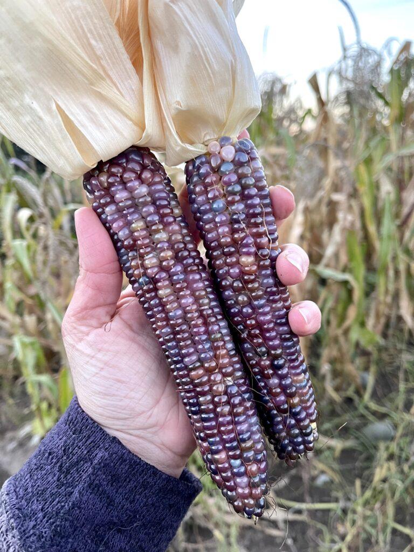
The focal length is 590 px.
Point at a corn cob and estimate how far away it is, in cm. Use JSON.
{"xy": [183, 318], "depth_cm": 28.0}
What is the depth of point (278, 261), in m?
0.291
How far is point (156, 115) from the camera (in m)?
0.282
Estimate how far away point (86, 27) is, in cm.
26.6
